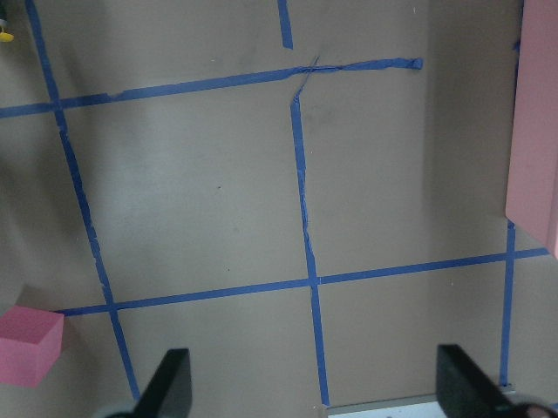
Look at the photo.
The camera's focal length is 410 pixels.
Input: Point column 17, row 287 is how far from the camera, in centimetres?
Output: 47.4 centimetres
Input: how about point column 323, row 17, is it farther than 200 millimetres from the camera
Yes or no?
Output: yes
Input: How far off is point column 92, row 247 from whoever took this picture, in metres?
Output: 0.462 metres
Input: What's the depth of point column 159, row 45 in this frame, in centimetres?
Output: 40.2 centimetres
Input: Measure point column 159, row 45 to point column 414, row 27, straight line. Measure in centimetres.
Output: 25.5 centimetres
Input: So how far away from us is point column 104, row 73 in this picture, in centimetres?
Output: 40.8 centimetres
